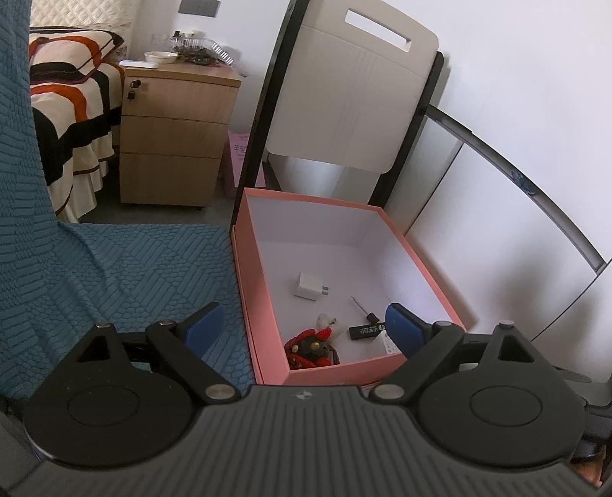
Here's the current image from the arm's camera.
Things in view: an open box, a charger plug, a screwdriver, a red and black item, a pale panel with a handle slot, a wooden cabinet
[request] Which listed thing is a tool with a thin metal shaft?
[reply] Screwdriver
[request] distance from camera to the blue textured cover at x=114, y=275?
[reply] 39.4 cm
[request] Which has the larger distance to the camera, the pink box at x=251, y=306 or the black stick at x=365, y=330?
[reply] the black stick
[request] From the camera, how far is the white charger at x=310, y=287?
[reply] 49.2 cm
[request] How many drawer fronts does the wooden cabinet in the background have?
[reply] Three drawer fronts
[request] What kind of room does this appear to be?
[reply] A bedroom
